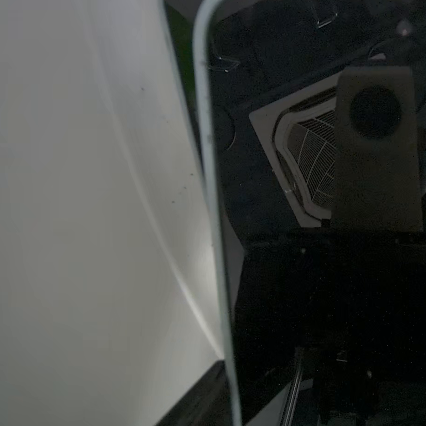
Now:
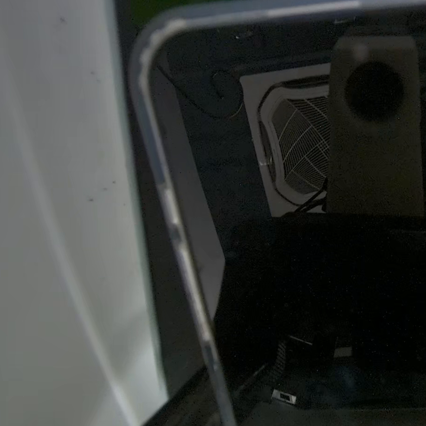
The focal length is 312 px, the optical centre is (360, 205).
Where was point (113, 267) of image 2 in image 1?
[194, 245]
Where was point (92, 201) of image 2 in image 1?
[175, 200]
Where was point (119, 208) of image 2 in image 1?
[192, 201]
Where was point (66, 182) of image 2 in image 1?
[157, 189]
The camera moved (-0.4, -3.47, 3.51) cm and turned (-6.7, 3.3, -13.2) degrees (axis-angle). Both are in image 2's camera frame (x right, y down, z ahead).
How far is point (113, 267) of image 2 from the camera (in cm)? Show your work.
In image 1: (194, 245)
Lens distortion: small
With the camera's turn undone = (194, 245) rotated by (6.7, -3.3, 13.2) degrees = (170, 167)
Shift in y = 167 − 267 = -100 px
Pixels from centre = 167 − 205 = -38 px
Depth = (focal length × move down − pixels from centre × move ahead) ÷ shift = (312 × (-3.47) − (-38) × 3.51) ÷ (-100) = (-1082.64 − (-133.38)) ÷ (-100) = -949.26 ÷ (-100) = 9.5 cm
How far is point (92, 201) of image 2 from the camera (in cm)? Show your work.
In image 1: (175, 200)
Lens distortion: small
With the camera's turn undone = (175, 200) rotated by (6.7, -3.3, 13.2) degrees = (157, 116)
Shift in y = 116 − 201 = -85 px
Pixels from centre = 116 − 205 = -89 px
Depth = (focal length × move down − pixels from centre × move ahead) ÷ shift = (312 × (-3.47) − (-89) × 3.51) ÷ (-85) = (-1082.64 − (-312.39)) ÷ (-85) = -770.25 ÷ (-85) = 9.1 cm
